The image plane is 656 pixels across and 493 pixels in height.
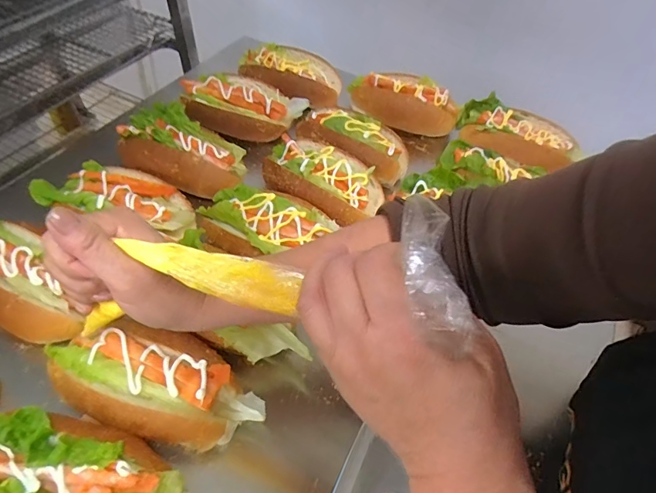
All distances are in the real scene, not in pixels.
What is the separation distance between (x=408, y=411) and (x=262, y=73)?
58.0 centimetres

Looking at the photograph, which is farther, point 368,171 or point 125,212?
point 368,171

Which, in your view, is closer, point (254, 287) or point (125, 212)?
point (254, 287)

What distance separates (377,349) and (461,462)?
2.47 inches

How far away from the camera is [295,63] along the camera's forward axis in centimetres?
66.1

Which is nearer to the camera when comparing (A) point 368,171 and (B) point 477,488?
(B) point 477,488

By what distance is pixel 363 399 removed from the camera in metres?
0.201

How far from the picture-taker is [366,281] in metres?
0.196

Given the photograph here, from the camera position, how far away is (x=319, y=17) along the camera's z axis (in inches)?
58.53

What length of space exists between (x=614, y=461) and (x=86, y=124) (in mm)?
1370

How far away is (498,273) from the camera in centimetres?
28.0

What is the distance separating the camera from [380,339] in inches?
7.27

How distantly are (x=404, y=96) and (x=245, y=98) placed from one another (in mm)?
229

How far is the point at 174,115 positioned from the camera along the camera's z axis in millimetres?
533

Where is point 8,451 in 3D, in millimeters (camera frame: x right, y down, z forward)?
(-225, 144, 302)

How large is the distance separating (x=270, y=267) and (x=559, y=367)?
0.403m

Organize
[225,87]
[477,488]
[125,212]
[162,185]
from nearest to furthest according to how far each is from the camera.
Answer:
[477,488] → [125,212] → [162,185] → [225,87]

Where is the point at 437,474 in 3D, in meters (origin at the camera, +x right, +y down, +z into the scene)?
(0.050, 0.103, 0.194)

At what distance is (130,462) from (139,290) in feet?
0.436

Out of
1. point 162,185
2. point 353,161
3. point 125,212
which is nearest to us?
point 125,212

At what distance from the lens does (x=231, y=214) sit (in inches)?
17.52

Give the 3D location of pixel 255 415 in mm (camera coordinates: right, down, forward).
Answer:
(-59, 137, 349)

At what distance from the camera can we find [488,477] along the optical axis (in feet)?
0.615
